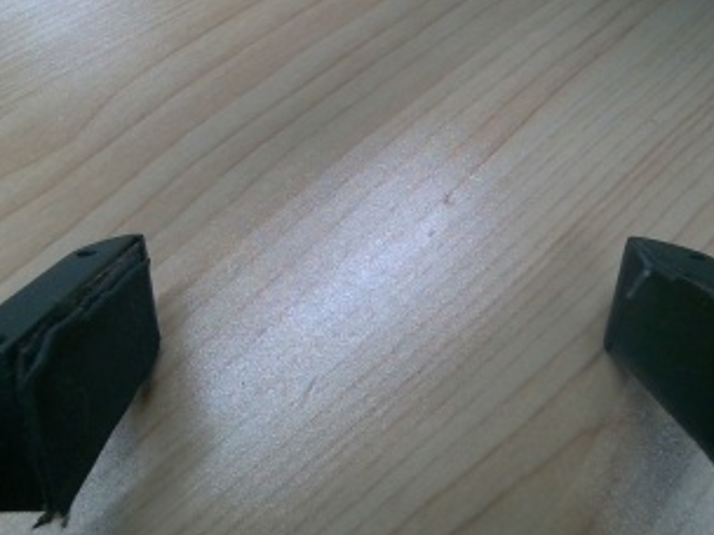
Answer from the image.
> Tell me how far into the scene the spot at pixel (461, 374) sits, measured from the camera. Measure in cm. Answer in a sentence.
In this image, the depth of the spot at pixel (461, 374) is roughly 9.9 centimetres.
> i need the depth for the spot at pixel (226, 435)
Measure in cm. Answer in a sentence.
The z-distance from the camera to the spot at pixel (226, 435) is 9.3 centimetres.
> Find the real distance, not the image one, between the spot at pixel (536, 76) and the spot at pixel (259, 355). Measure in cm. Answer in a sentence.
The Euclidean distance from the spot at pixel (536, 76) to the spot at pixel (259, 355) measures 9.7 centimetres.
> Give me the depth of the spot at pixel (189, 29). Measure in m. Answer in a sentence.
The camera is separated from the spot at pixel (189, 29) by 0.132 metres.
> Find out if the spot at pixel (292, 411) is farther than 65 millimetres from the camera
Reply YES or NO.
YES
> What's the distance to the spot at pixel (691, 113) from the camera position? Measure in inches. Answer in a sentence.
From where the picture was taken, the spot at pixel (691, 113) is about 5.0 inches away.
